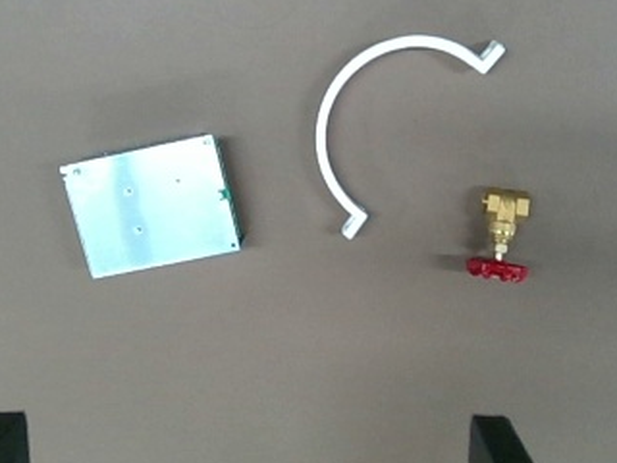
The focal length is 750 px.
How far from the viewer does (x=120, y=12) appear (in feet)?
1.976

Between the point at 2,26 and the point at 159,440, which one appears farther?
the point at 159,440

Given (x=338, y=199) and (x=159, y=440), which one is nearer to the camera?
(x=338, y=199)

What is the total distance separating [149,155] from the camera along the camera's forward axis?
0.598m

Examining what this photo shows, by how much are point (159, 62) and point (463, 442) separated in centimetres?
43.6

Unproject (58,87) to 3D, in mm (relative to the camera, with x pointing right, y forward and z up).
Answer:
(-212, 621, 122)

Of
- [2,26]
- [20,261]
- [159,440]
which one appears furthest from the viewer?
[159,440]

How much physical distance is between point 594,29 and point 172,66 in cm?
34.6

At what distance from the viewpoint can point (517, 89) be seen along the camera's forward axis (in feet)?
2.004

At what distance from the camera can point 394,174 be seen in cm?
63.4

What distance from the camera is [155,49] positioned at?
0.610m

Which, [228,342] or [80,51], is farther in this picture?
[228,342]

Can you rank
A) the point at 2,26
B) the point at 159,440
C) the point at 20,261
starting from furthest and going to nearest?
the point at 159,440, the point at 20,261, the point at 2,26

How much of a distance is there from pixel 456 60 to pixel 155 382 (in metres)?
0.392

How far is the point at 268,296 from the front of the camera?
2.191 ft

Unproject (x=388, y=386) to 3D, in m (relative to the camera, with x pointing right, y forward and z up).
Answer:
(0.072, 0.689, -0.139)

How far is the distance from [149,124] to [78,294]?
17.0 centimetres

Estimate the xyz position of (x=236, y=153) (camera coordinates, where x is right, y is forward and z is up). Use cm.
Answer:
(-6.2, 63.3, 6.7)

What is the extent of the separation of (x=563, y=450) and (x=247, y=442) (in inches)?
11.41

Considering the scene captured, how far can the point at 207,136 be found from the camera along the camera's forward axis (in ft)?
1.947

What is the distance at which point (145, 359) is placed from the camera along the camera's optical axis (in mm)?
689

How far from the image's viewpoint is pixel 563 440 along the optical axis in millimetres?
698

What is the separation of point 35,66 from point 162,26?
0.115 meters
